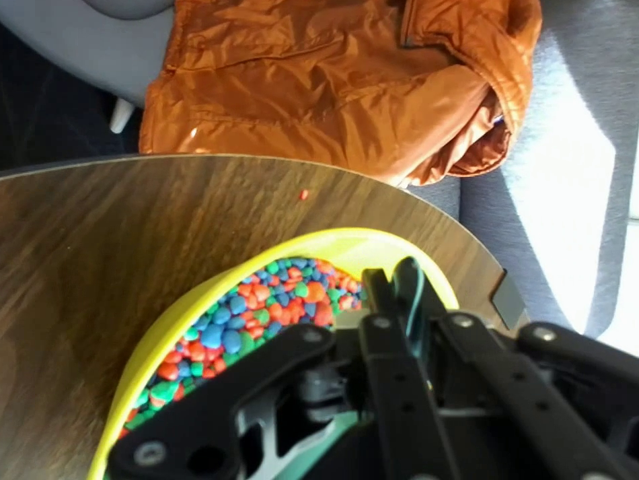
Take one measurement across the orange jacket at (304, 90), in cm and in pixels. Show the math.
Real size ≈ 56.2 cm
Opposite edges: (147, 90), (531, 90)
Size in pixels = 531 - 147 = 384 px
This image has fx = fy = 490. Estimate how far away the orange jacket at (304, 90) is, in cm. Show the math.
Depth = focal length * real size / size in pixels = 490 * 56.2 / 384 = 71.7 cm
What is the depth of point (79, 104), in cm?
110.7
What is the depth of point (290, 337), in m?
0.119
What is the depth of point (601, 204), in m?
1.442
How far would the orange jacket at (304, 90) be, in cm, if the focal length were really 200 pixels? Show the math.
Depth = focal length * real size / size in pixels = 200 * 56.2 / 384 = 29.3 cm
